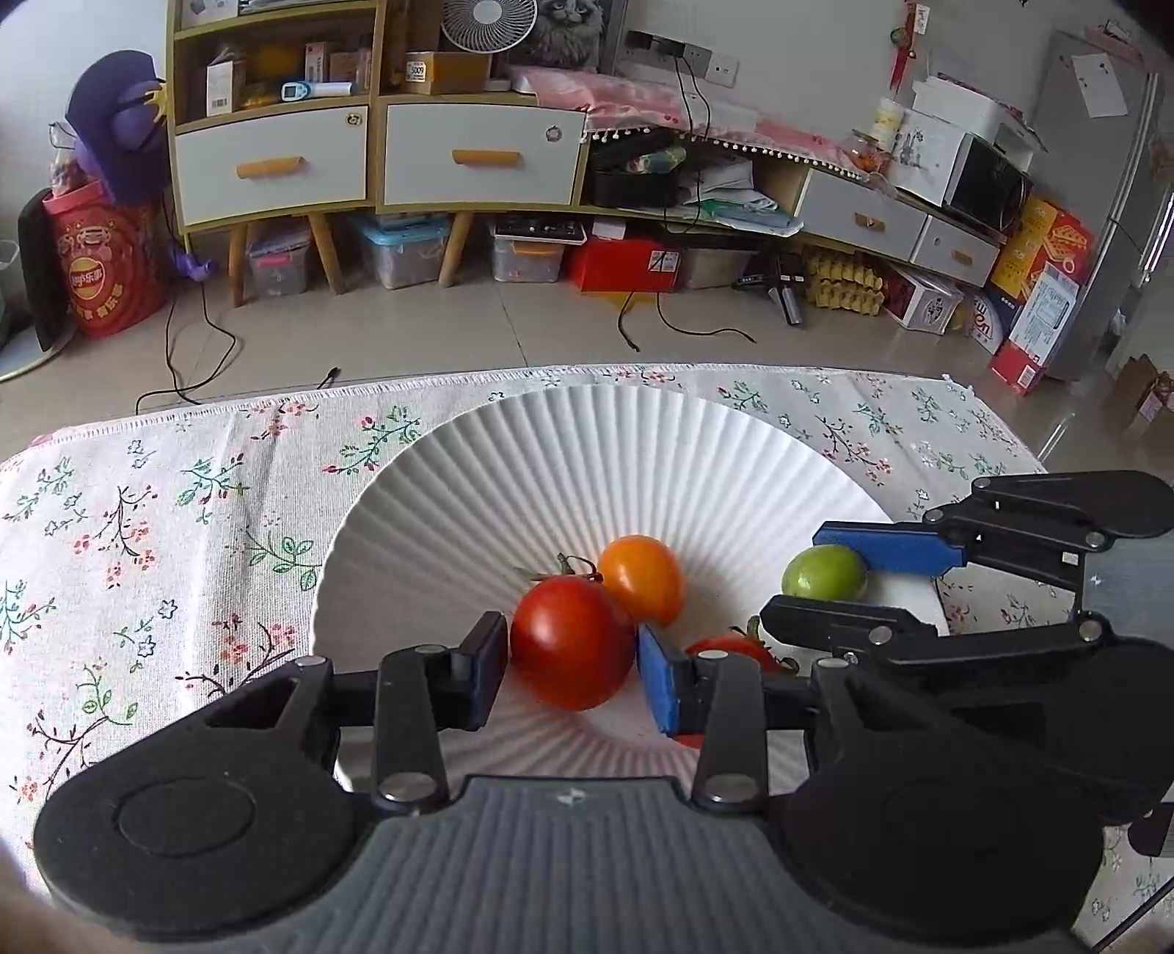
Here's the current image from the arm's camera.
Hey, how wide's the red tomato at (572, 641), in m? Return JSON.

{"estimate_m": 0.034}

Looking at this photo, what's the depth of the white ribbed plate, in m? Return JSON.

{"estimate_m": 0.205}

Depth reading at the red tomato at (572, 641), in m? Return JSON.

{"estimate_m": 0.144}

